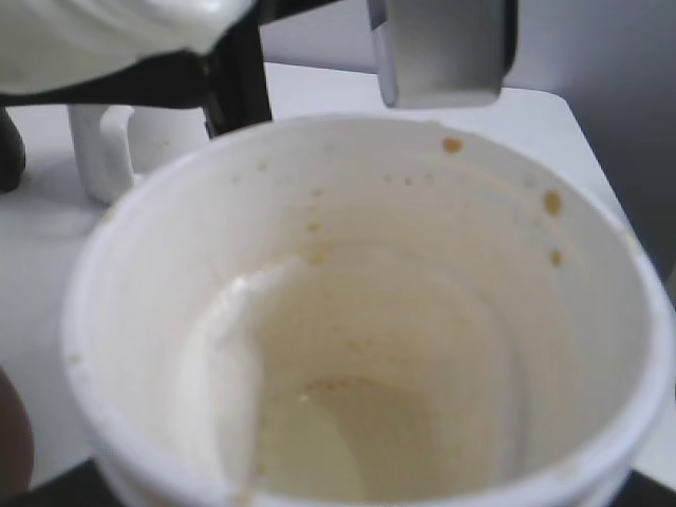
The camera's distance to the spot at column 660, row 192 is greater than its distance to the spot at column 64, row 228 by 34.4 cm.
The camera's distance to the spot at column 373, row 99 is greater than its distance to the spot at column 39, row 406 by 33.0 cm.
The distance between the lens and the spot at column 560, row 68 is 62.2 cm.
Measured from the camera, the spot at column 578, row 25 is 59.3 cm away.
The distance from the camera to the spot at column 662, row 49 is 59.1 cm.
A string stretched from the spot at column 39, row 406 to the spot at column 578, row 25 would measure 62.6 cm.
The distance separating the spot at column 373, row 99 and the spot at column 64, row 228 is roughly 33.9 cm.
